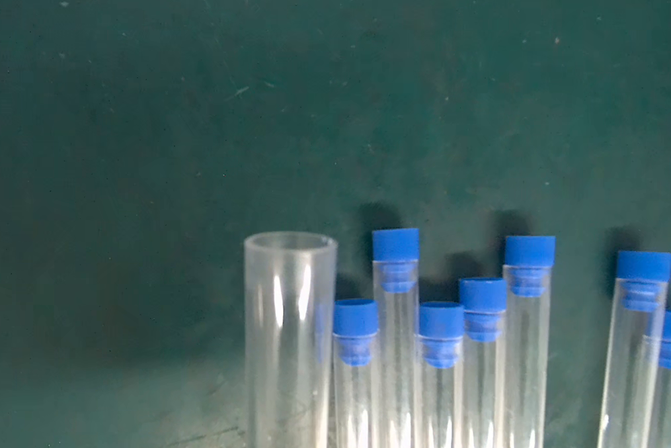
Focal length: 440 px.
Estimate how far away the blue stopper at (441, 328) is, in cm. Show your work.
Physical span ≈ 2.2 cm
Edges: (441, 302), (441, 368)
Span in pixels = 368 − 302 = 66 px
Depth = focal length × physical span ÷ span in pixels = 440 × 2.2 ÷ 66 = 14.7 cm
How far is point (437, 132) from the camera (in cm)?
15.2
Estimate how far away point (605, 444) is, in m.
0.17
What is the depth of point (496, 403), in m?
0.16
